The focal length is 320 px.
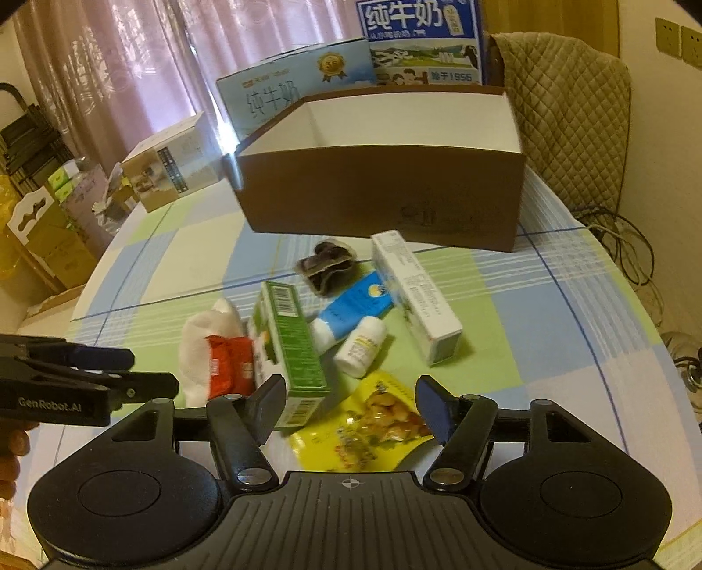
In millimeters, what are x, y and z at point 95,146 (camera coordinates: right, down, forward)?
(-1432, -876, 1258)

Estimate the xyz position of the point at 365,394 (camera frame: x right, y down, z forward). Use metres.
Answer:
(0.011, 0.071, 0.246)

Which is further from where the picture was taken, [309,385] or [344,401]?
[344,401]

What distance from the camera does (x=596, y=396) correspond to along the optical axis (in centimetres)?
20.3

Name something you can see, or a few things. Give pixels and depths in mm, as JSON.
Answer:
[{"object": "small white bottle", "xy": [363, 346], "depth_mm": 260}, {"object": "yellow snack bag", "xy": [373, 416], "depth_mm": 225}, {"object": "dark packet", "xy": [327, 263], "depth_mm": 307}, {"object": "long white box", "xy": [416, 297], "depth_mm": 256}, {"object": "open brown cardboard box", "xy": [381, 198], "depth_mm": 330}, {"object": "green box", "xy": [289, 342], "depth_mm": 237}]

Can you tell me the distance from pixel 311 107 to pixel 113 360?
50.6 cm

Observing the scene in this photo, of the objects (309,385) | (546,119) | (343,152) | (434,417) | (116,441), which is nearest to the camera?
(116,441)

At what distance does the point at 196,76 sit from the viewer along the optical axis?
43.74 inches

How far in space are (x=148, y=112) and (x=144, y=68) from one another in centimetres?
24.6

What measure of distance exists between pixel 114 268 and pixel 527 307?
0.646 meters

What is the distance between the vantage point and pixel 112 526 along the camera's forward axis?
34mm

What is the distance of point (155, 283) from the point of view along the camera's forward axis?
0.427 m

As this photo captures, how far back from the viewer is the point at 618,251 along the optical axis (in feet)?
2.188

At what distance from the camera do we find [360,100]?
0.471 m

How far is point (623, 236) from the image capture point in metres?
0.674

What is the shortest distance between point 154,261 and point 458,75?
61.9 centimetres

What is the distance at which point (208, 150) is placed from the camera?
561 mm

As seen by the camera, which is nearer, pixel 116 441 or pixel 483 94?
pixel 116 441
